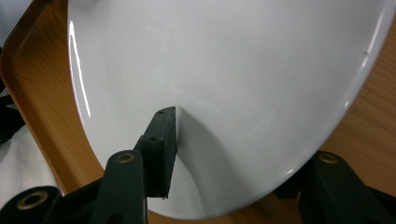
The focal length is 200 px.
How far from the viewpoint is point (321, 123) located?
0.214ft

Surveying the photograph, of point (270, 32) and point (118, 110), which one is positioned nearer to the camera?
point (270, 32)

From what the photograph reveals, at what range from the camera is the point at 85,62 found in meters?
0.169

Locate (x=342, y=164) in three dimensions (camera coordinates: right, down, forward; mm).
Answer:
(48, 17, 66)

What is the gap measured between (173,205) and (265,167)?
45 mm

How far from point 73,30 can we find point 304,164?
0.647 ft

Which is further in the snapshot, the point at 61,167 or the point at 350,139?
the point at 61,167

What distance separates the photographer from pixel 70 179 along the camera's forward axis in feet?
0.526

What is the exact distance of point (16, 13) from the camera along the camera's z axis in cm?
24.6

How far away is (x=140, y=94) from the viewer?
13.7 centimetres

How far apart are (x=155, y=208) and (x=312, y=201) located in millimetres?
67

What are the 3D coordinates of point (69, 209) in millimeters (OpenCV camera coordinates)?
(-39, 30, 61)

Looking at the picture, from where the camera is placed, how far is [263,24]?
80 mm

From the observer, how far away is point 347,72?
0.062 m

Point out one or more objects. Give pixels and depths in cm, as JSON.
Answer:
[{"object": "plate", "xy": [224, 70], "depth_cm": 9.0}]

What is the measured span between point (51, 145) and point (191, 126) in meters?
0.148

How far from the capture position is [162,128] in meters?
0.079

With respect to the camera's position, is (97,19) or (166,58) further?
(97,19)
